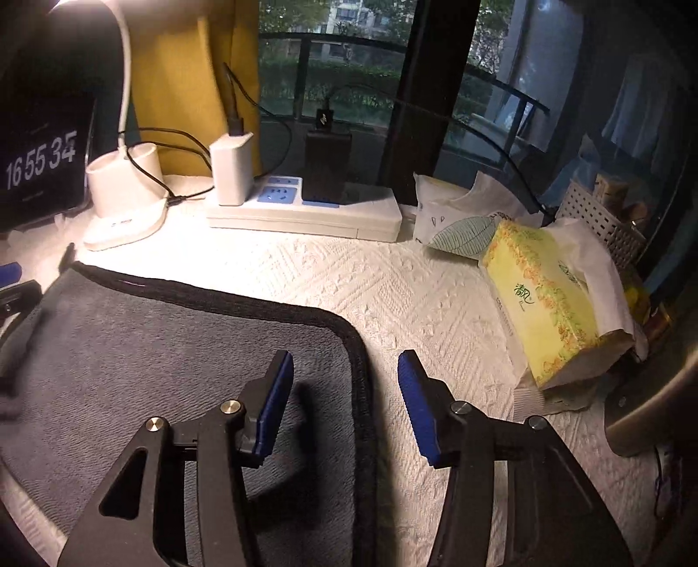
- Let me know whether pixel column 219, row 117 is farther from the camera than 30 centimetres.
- No
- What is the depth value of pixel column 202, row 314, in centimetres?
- About 15.2 centimetres.
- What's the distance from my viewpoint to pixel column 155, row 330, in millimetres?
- It's roughly 136 millimetres from the lens.
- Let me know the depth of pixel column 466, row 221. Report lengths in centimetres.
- 22.3 centimetres, roughly.
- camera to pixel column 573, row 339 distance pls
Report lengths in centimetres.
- Approximately 10.3 centimetres.
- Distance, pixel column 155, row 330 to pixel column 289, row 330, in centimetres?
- 8.7 centimetres
